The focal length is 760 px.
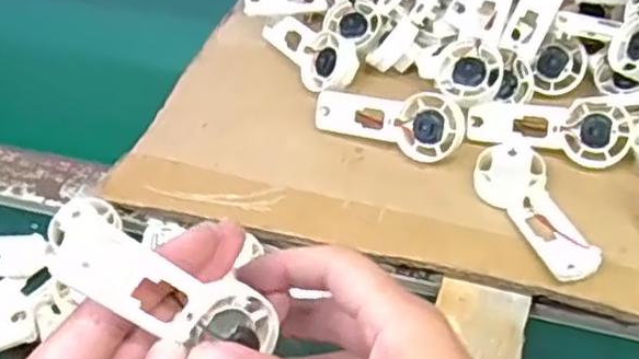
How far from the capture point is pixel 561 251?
39.1 cm

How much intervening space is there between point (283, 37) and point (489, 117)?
16.2cm

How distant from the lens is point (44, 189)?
49.2 centimetres

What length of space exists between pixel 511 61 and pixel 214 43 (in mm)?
218

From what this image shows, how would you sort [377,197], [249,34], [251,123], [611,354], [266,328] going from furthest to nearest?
[249,34], [251,123], [377,197], [611,354], [266,328]

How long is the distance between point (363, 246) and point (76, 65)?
0.419 metres

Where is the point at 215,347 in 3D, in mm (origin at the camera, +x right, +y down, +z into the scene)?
(-37, 60, 277)

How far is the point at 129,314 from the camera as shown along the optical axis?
26.8 cm

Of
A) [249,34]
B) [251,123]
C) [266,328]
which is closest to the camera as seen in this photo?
[266,328]

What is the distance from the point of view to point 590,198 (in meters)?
0.428

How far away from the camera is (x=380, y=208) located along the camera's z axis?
0.437 meters

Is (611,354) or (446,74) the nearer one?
(611,354)

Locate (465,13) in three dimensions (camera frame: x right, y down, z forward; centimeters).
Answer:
(9.0, -10.3, 46.8)

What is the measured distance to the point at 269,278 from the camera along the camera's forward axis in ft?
1.017

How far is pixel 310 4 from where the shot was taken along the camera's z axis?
20.97 inches

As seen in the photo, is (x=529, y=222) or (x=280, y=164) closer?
(x=529, y=222)

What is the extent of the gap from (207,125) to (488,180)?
0.189m

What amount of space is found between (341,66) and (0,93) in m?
0.376

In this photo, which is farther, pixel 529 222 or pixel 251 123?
pixel 251 123

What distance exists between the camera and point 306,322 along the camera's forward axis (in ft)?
1.099

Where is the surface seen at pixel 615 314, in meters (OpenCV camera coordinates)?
(0.151, 0.069, 0.384)

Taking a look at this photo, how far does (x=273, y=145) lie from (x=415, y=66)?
4.20 inches

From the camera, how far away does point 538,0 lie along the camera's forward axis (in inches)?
17.99
